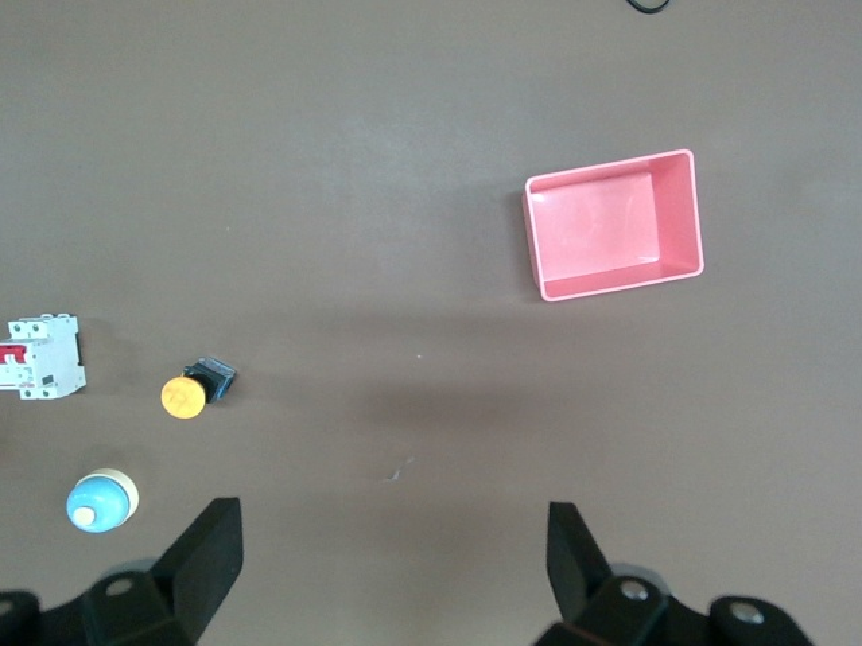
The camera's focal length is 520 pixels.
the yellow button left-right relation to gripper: Left.
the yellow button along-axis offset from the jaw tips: 304 mm.
